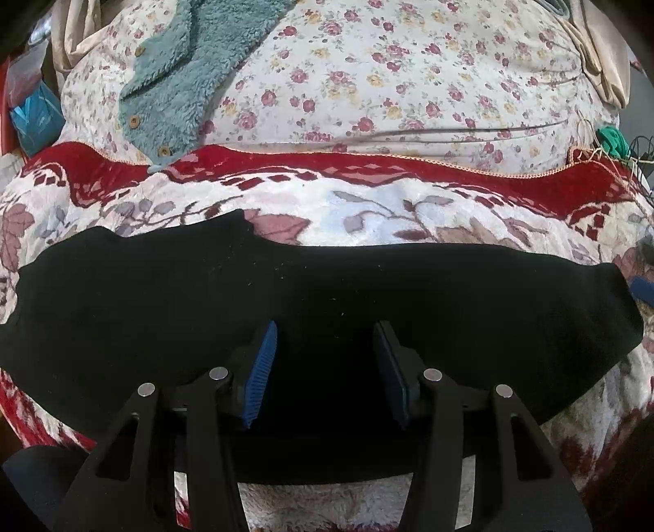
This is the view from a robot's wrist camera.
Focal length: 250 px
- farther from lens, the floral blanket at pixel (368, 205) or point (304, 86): Point (304, 86).
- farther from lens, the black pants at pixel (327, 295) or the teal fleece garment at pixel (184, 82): The teal fleece garment.
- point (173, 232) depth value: 15.8 cm.
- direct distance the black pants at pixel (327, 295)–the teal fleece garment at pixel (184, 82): 43.6 cm.
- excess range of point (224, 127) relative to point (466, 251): 19.6 cm.
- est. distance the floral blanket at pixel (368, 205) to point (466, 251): 10.2 cm.
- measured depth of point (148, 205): 22.1 cm.
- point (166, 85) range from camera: 29.5 cm.
